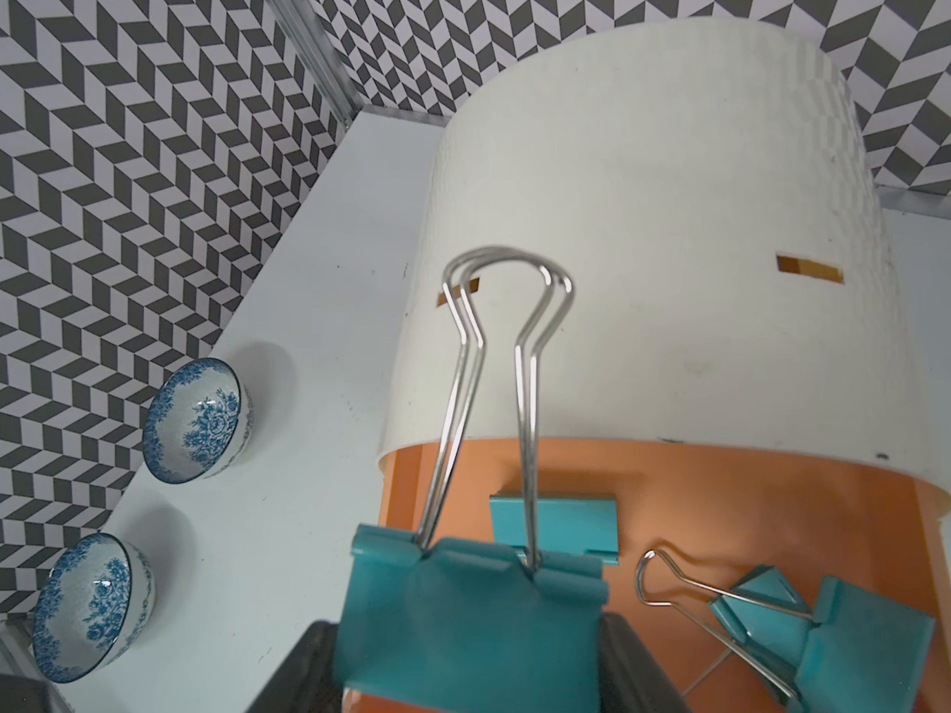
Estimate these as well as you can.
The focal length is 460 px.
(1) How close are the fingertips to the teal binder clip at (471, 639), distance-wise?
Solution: 1.8 cm
